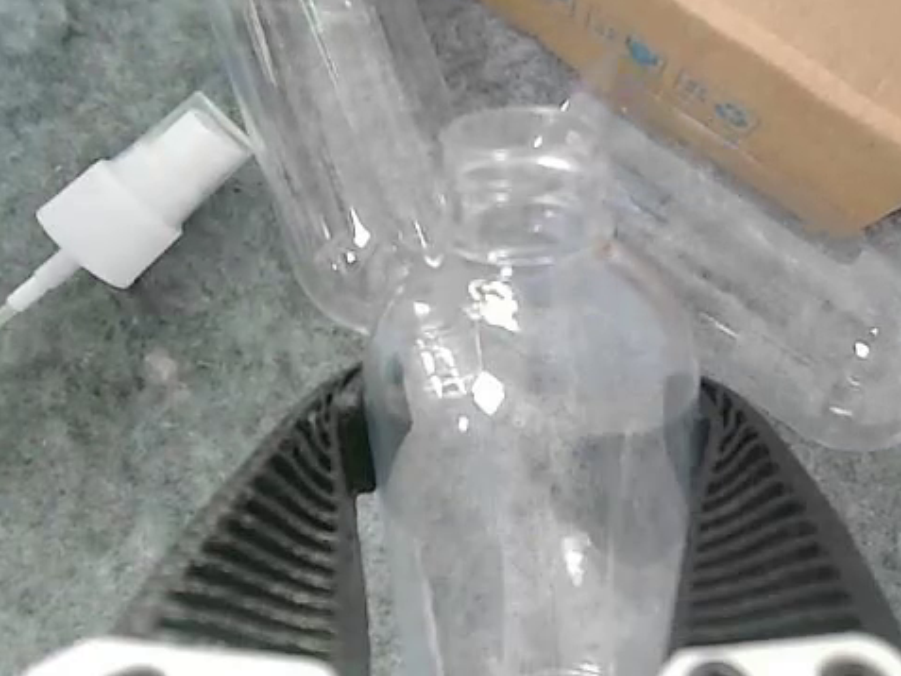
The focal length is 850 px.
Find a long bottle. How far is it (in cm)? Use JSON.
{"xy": [310, 65], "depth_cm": 19.2}
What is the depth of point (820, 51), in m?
0.215
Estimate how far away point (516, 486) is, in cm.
11.9
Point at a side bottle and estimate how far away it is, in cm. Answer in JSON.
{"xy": [803, 304], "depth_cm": 19.6}
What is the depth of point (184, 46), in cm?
20.5
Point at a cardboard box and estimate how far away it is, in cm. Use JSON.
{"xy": [815, 38], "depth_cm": 21.6}
